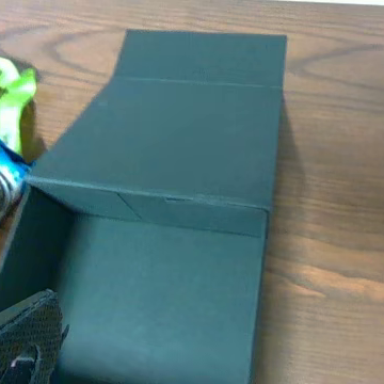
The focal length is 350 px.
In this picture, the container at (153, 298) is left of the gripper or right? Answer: left
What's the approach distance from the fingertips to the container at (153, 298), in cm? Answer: 17.2
